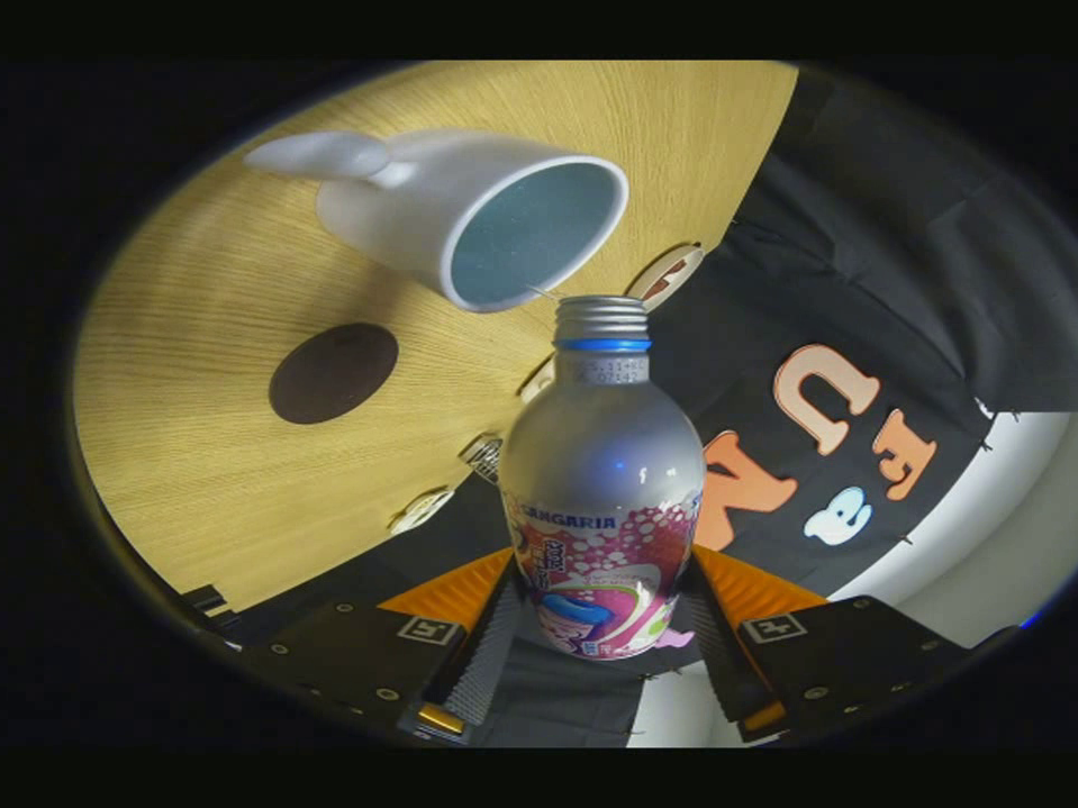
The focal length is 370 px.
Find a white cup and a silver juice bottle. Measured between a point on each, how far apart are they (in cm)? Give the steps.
White cup: pixel (500, 245), depth ≈ 14.8 cm
Silver juice bottle: pixel (600, 464), depth ≈ 9.1 cm
Offset across the image ≈ 11.4 cm
Depth offset = 14.8 − 9.1 = 5.7 cm
Straight-line distance = √(offset across the image² + depth offset²) = √(11.4² + 5.7²) = 12.7 cm
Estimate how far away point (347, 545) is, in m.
0.501
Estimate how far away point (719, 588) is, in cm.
9.9
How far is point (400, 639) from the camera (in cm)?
6.2
